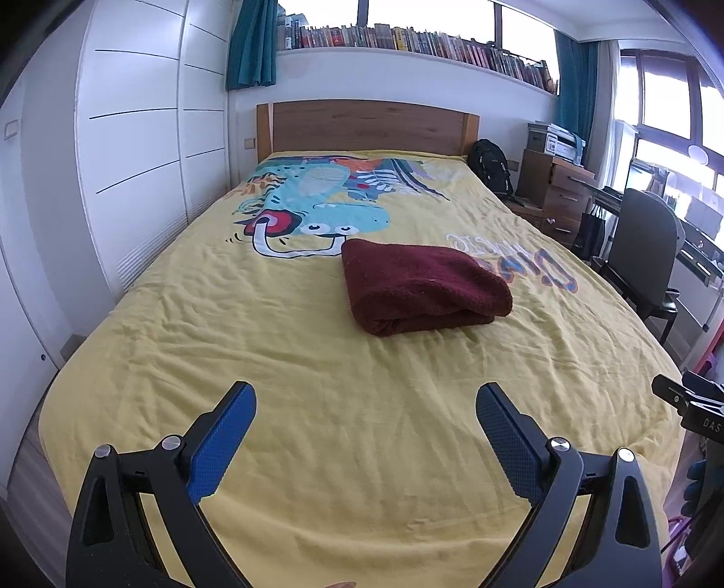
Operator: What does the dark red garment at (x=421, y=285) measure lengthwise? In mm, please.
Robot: 252 millimeters
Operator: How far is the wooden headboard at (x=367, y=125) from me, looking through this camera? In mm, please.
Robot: 1608 millimeters
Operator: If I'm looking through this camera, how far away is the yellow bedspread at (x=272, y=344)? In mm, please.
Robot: 407 millimeters
